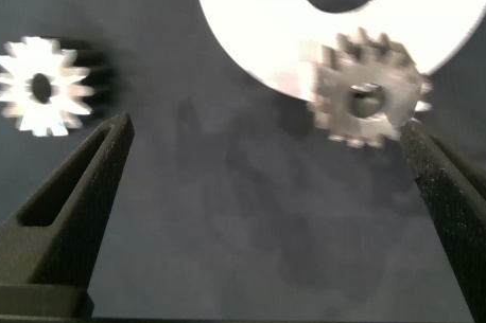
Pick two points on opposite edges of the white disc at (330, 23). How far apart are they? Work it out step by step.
True span ≈ 13.0 cm
Edge pixels: (209, 23), (478, 23)
Apparent span = 478 - 209 = 269 px
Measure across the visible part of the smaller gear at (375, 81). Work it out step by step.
True span ≈ 4.7 cm
Edge pixels: (315, 125), (409, 57)
Apparent span = sqrt((409 - 315)^2 + (125 - 57)^2) = 116 px
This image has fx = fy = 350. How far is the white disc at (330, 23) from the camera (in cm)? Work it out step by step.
Depth = focal length * true span / apparent span = 350 * 13.0 / 269 = 16.9 cm
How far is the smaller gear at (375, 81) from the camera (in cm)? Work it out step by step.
Depth = focal length * true span / apparent span = 350 * 4.7 / 116 = 14.2 cm
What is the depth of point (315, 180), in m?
0.197
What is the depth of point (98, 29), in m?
0.188
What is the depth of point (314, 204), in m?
0.201
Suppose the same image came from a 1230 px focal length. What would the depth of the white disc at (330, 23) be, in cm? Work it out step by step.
Depth = focal length * true span / apparent span = 1230 * 13.0 / 269 = 59.4 cm
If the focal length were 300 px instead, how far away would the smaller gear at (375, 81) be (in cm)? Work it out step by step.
Depth = focal length * true span / apparent span = 300 * 4.7 / 116 = 12.2 cm
